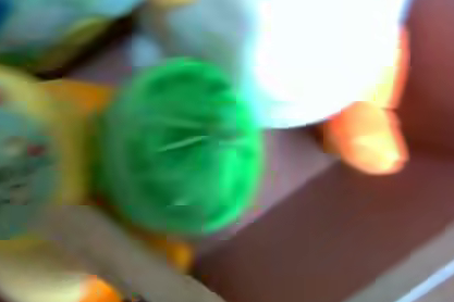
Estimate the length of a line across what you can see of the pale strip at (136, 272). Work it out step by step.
Physical span ≈ 1.4 cm
Opposite edges: (123, 292), (152, 252)
Apparent span = √((152 - 123)² + (292 - 252)²) = 49 px
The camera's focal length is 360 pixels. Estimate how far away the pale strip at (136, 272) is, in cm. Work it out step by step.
Distance = focal length · physical span / apparent span = 360 · 1.4 / 49 = 10.3 cm
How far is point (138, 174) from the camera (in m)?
0.10
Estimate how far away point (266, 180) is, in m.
0.19
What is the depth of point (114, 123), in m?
0.10
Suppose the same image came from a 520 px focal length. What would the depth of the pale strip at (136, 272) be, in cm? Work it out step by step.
Distance = focal length · physical span / apparent span = 520 · 1.4 / 49 = 14.9 cm
